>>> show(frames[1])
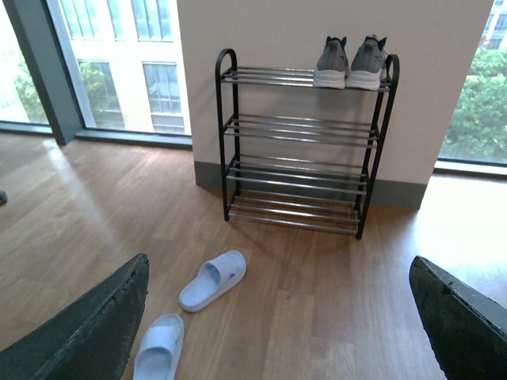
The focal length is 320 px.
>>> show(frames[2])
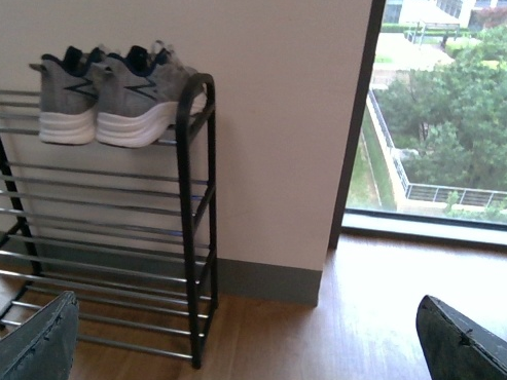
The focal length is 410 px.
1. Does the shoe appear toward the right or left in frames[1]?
Right.
